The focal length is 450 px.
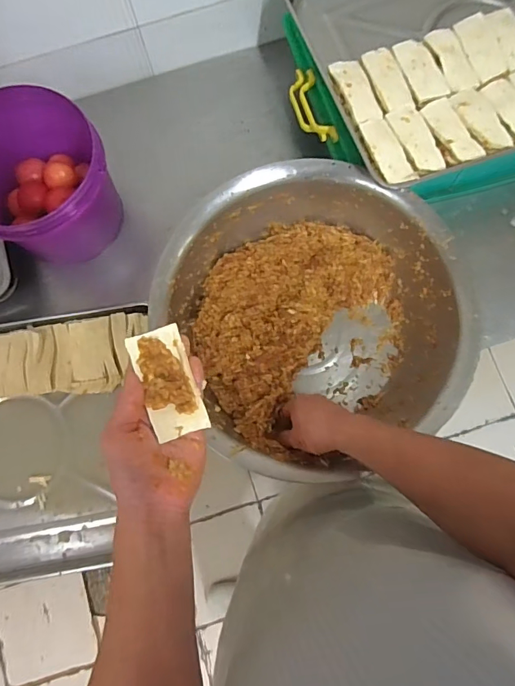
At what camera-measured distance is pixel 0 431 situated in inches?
30.60

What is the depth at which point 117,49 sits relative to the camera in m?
0.816

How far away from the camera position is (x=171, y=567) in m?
0.401

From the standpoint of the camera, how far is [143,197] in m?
0.881

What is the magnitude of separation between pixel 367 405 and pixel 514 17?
26.83 inches

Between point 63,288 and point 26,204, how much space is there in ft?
0.536

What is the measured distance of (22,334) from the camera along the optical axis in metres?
0.748

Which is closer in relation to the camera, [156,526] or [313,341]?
[156,526]

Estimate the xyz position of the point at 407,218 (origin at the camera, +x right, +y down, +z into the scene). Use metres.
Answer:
(0.234, -0.195, 0.701)

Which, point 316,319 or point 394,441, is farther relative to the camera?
point 316,319

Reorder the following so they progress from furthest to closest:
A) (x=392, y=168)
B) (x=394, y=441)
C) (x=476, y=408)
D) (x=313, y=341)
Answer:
(x=476, y=408), (x=313, y=341), (x=392, y=168), (x=394, y=441)

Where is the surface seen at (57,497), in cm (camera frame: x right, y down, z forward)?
(-33.7, 26.0, 75.6)

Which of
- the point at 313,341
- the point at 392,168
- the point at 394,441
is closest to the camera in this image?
the point at 394,441

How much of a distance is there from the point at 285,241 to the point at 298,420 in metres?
0.316

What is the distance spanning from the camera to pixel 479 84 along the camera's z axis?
71.5 cm

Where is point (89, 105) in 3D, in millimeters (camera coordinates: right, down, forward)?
(-297, -421, 796)

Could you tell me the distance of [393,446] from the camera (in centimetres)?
50.1

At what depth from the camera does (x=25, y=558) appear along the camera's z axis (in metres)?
0.736

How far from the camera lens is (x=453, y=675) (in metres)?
0.247

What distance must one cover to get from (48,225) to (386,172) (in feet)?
1.661

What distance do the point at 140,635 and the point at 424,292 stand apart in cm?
61.5

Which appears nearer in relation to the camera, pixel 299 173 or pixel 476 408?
pixel 299 173

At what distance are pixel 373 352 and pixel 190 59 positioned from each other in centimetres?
66.5
